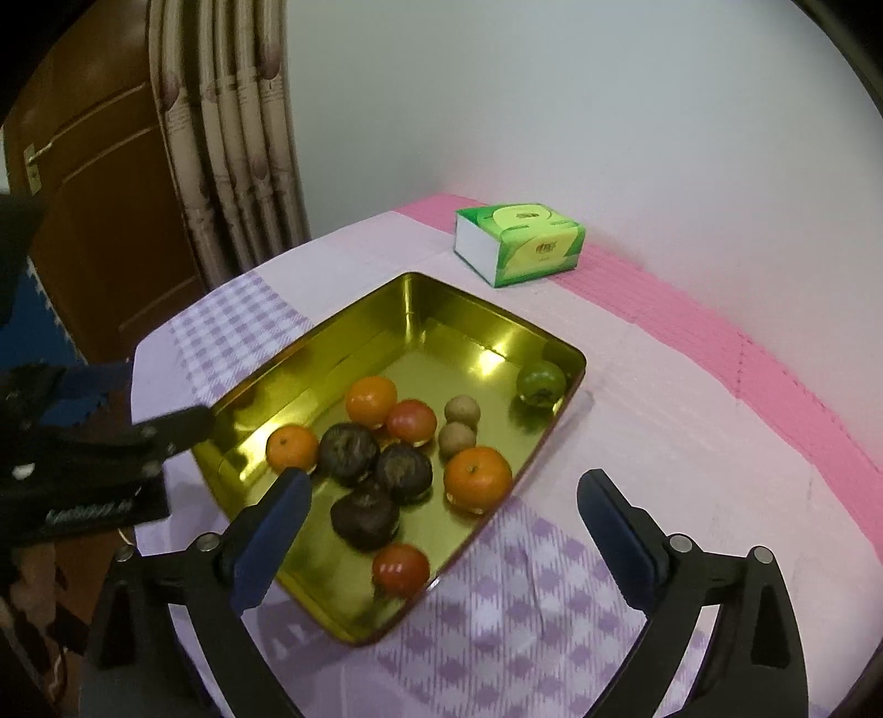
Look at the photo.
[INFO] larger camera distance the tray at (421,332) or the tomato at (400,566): The tray.
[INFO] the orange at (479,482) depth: 0.183 meters.
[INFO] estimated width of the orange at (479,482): 0.040 meters.
